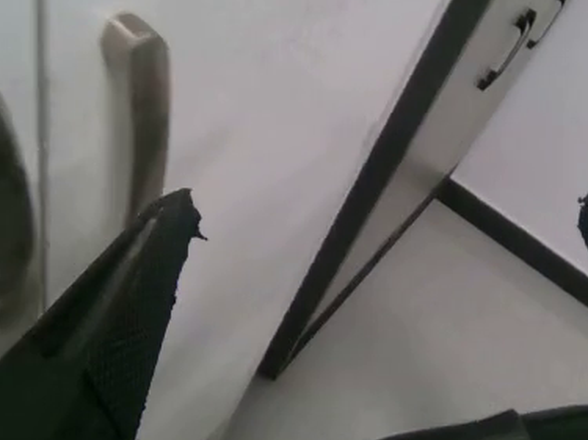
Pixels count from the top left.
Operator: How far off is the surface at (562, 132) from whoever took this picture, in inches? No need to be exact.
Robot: Approximately 34 inches.
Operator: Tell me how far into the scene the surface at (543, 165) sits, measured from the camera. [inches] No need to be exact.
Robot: Approximately 36 inches.
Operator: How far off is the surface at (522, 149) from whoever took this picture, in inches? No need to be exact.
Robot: Approximately 36 inches.
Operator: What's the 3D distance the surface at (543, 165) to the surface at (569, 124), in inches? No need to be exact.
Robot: Approximately 4 inches.
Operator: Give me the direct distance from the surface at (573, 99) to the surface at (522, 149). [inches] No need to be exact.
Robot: Approximately 5 inches.
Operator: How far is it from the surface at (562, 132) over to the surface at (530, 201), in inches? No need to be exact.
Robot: Approximately 6 inches.
